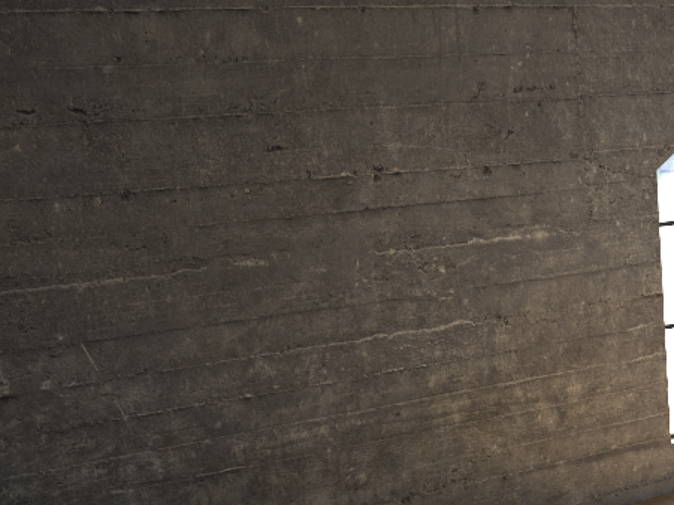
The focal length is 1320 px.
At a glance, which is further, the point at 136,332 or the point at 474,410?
the point at 474,410

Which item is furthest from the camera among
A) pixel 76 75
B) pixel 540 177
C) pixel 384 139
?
pixel 540 177

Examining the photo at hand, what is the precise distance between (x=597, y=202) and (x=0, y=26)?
254cm

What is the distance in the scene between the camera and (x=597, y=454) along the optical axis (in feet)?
17.9

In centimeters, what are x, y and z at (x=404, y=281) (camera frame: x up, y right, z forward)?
(-11, 25, 493)

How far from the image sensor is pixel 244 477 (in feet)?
15.1

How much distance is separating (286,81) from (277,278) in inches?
27.4

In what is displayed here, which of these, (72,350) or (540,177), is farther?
(540,177)

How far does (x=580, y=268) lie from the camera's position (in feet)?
17.7

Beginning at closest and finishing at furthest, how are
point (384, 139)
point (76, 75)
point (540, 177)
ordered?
point (76, 75) < point (384, 139) < point (540, 177)

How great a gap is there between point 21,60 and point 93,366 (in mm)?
1014

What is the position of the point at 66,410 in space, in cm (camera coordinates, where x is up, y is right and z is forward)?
(-51, -88, 425)

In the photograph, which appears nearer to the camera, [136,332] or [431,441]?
[136,332]

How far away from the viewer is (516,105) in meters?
5.18

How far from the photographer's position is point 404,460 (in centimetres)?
496

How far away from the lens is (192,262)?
447 cm

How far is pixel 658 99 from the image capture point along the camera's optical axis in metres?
5.58

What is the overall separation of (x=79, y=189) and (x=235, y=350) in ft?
2.60

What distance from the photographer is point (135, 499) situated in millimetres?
4389

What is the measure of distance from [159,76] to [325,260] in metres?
0.90

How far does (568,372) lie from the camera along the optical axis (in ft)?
17.6

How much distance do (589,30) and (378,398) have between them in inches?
68.8

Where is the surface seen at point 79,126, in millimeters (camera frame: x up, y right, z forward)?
(409, -833, 4244)
